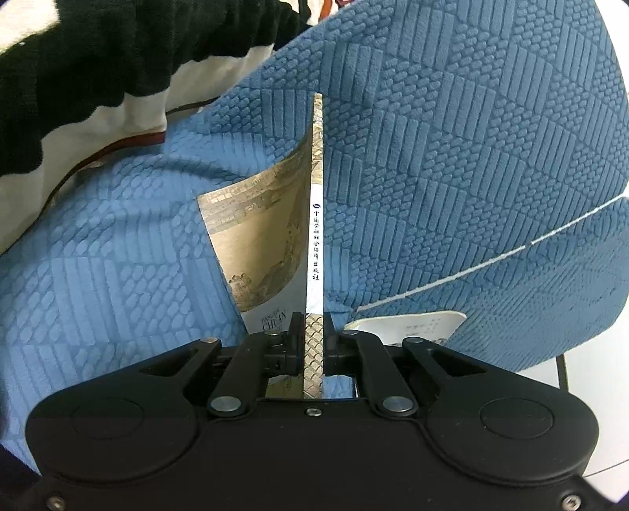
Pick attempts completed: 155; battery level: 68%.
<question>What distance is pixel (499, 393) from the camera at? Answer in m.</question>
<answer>0.056 m.</answer>
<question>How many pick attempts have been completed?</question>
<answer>155 pick attempts have been completed.</answer>
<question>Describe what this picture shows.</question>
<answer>A black gripper holds a tan and white printed paper item by its narrow edge over a blue textured fabric, with a dark and cream cloth in the upper left corner.</answer>
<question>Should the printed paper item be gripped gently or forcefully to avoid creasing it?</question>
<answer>Gently</answer>
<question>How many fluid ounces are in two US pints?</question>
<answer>There are 32 US fluid ounces in two US pints.</answer>
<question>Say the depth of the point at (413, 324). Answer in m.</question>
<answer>0.416 m.</answer>
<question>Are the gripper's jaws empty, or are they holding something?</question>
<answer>Holding something</answer>
